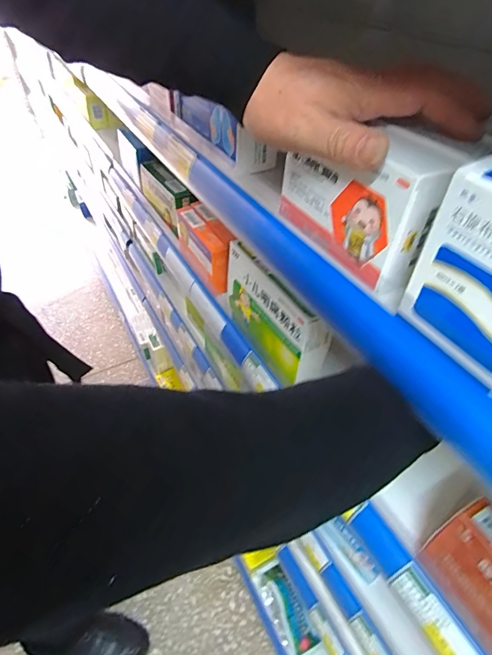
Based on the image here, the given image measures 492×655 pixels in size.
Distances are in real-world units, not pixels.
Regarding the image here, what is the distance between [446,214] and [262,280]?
0.242 m

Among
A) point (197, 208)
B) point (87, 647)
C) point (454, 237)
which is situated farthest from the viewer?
point (87, 647)

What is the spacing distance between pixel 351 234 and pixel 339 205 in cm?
2.3

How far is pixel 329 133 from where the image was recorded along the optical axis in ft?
0.772

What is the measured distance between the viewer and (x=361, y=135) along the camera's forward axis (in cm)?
22.5

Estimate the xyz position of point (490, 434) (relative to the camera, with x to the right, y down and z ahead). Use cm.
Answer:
(12.3, 5.3, 20.3)

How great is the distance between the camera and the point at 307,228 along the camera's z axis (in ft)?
1.018

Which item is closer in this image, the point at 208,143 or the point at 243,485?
the point at 243,485

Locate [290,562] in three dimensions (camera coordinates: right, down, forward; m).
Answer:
(0.075, 0.404, 0.689)

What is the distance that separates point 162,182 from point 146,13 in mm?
401

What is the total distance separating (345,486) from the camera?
0.766 feet

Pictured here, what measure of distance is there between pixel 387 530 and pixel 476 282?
250 millimetres

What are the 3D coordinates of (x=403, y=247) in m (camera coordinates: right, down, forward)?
(0.097, -0.050, 0.246)

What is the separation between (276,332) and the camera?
0.426 metres

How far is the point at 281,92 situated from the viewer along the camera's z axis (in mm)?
246

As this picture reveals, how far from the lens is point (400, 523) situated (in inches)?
13.30

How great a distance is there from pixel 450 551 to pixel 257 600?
0.666 metres

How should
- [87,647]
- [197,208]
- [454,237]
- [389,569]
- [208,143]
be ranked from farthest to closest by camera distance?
[87,647]
[197,208]
[208,143]
[389,569]
[454,237]

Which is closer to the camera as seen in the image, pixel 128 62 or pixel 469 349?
pixel 469 349

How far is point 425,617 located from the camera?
1.044ft

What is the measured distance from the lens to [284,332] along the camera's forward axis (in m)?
0.411

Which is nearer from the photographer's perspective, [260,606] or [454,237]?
[454,237]
